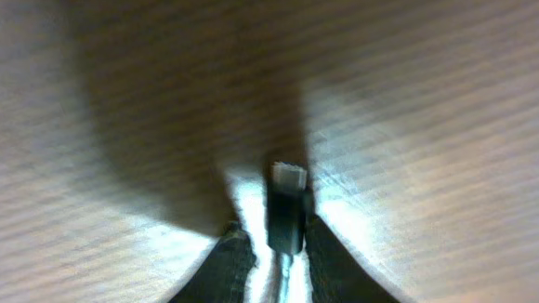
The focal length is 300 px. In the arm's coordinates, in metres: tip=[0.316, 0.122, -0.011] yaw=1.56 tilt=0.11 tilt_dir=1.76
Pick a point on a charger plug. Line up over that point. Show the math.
Charger plug: pixel (287, 199)
Spot straight below the gripper: (264, 244)
Error right in the picture: about 0.006 m
Error up in the picture: about 0.020 m
Picture right, in the arm's axes = (cos(yaw), sin(yaw)) = (cos(1.56), sin(1.56)) = (0.011, 1.000)
Picture up, in the arm's axes = (-sin(yaw), cos(yaw)) = (-1.000, 0.011)
Move = error right * picture right + error up * picture up = 0.006 * (0.011, 1.000) + 0.020 * (-1.000, 0.011) = (-0.020, 0.006) m
Goal = tip + move = (0.316, 0.122) + (-0.020, 0.006) = (0.296, 0.128) m
Distance to move = sqrt((-0.020)^2 + 0.006^2) = 0.021 m
Already lined up (within 0.02 m)? 0.021 >= 0.02, so no
